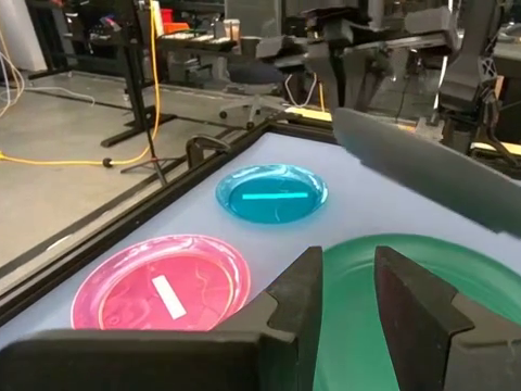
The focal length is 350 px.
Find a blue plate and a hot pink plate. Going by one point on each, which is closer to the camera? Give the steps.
Blue plate: pixel (271, 193), depth: about 50.8 cm
Hot pink plate: pixel (173, 284), depth: about 35.4 cm
Compare the depths: 35.4 < 50.8
Closer to the camera: hot pink plate
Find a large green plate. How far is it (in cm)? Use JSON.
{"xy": [353, 363], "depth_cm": 28.3}
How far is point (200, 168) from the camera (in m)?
0.538
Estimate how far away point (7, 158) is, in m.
2.359
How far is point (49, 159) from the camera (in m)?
2.379
